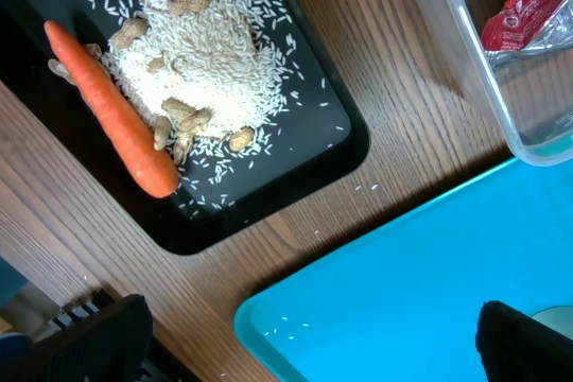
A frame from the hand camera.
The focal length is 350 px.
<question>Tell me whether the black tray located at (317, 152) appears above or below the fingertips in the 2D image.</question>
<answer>Above</answer>
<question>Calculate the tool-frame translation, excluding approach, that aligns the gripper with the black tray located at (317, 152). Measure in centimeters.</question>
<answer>0.2 cm right, 2.2 cm down</answer>
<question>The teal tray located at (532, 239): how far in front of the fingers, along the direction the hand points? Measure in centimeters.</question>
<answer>19.0 cm</answer>
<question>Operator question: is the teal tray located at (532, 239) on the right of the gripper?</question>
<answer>Yes</answer>
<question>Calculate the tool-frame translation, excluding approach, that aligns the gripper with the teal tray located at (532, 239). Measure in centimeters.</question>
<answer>19.8 cm right, 10.4 cm down</answer>
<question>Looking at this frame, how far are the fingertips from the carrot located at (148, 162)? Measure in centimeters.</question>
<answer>20.9 cm</answer>
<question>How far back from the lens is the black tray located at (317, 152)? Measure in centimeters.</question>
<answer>27.8 cm</answer>
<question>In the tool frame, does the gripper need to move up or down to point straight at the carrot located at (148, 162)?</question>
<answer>Down</answer>
